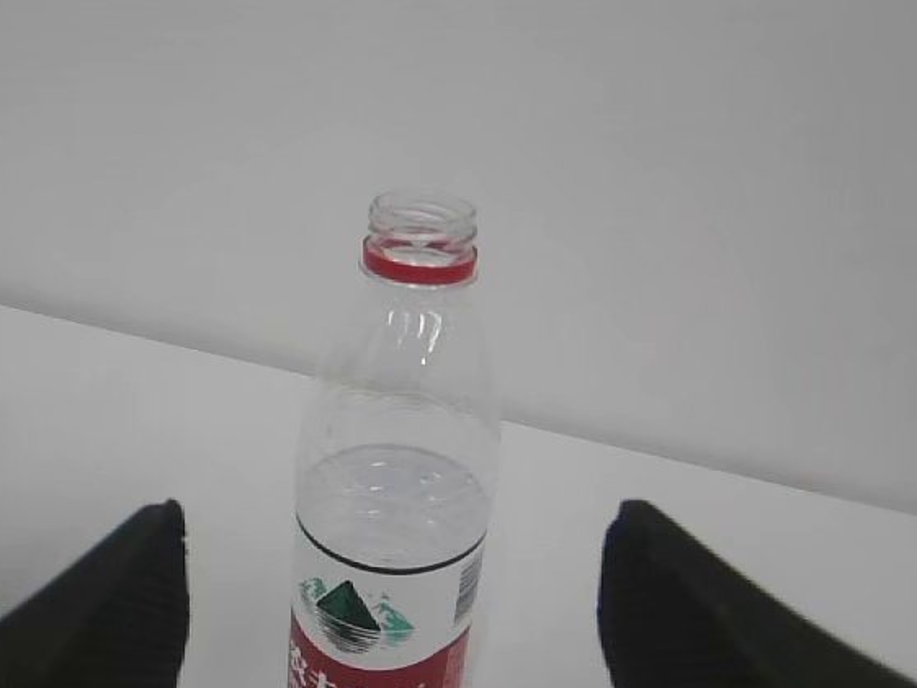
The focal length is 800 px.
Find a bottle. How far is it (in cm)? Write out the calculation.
Pixel: (396, 541)
Edge pixels: (294, 482), (492, 501)
Apparent span = sqrt((492 - 294)^2 + (501 - 482)^2) = 199 px
Real span ≈ 6.1 cm
Depth = focal length * real span / apparent span = 800 * 6.1 / 199 = 24.5 cm
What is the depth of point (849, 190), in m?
0.432
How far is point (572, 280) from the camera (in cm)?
49.7
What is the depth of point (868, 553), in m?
0.453
